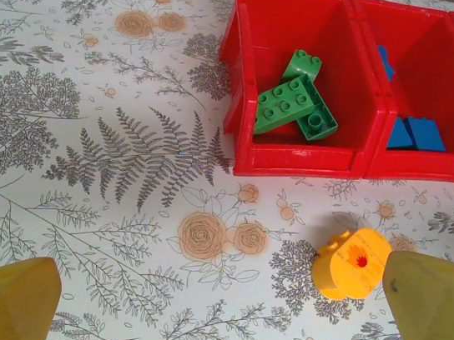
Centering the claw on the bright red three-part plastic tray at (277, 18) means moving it 62 mm to the right and 50 mm up.
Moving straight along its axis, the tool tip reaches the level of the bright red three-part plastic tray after 291 mm.
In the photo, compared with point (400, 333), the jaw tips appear higher.
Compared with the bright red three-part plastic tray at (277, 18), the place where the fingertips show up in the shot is lower.
